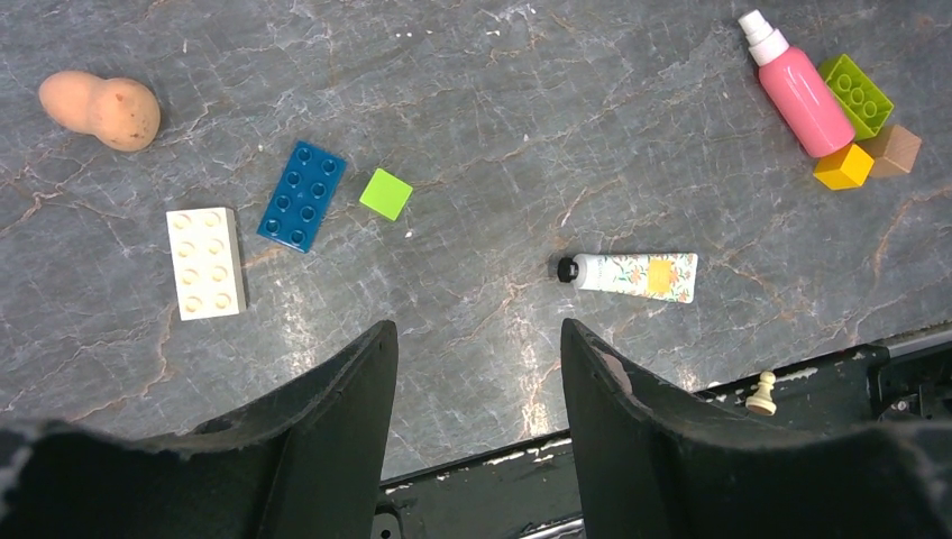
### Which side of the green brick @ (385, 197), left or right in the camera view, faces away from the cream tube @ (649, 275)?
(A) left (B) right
(A)

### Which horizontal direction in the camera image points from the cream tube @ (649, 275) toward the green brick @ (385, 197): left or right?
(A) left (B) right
(A)

